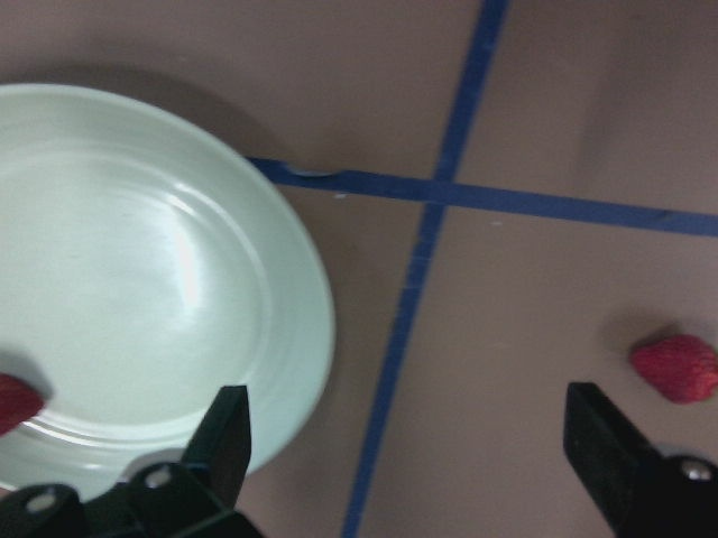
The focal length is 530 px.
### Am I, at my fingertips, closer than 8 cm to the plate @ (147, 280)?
No

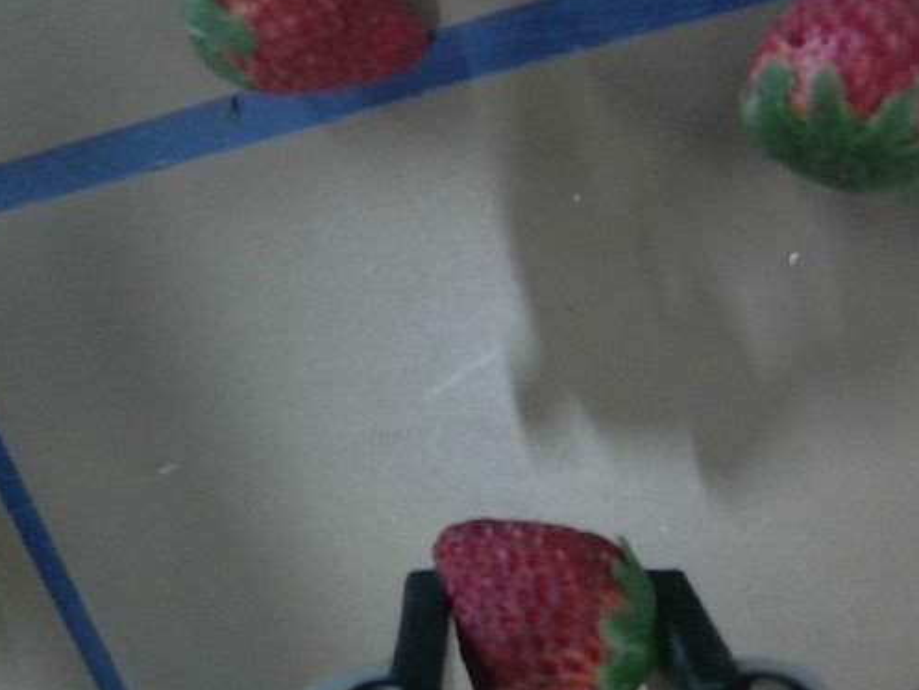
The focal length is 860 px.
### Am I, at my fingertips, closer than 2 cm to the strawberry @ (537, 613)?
No

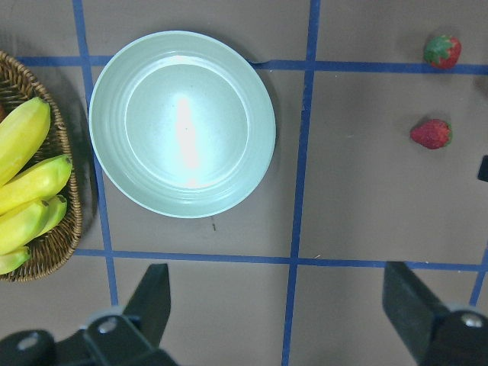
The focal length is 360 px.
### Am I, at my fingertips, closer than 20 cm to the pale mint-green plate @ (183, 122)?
No

